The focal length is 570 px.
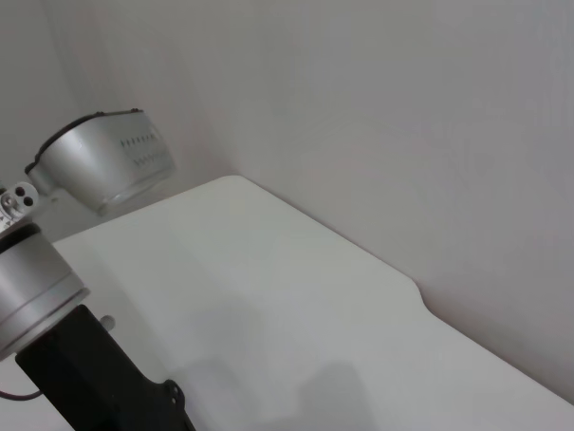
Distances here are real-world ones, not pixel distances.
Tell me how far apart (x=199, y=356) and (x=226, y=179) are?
1.195 ft

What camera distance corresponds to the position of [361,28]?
0.499 metres

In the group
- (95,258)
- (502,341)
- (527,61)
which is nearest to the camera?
(527,61)

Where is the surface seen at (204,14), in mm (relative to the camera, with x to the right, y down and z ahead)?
(-102, -249, 718)

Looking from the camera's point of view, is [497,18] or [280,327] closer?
[497,18]

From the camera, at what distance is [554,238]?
1.406 feet

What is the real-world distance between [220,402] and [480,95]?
1.086 ft

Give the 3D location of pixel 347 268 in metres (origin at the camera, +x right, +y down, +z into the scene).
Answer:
(0.068, 0.059, 0.637)

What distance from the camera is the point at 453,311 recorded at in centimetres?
56.6

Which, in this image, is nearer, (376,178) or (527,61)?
(527,61)

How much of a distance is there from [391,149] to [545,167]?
157 mm

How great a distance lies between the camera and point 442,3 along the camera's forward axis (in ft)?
1.368

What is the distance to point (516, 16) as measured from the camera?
0.376 meters

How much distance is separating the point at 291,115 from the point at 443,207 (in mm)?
221

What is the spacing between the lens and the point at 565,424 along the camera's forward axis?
438 mm

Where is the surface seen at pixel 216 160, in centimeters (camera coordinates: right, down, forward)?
(-10.8, -8.4, 88.3)

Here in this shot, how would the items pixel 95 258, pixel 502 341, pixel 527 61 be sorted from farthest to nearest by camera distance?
pixel 95 258 → pixel 502 341 → pixel 527 61

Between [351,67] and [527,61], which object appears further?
[351,67]

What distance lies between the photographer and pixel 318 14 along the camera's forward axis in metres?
0.539

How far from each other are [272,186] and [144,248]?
0.186 m

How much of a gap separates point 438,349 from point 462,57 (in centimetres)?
25.6

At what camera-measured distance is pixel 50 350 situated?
334 mm

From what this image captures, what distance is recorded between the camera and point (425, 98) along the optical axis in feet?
1.547
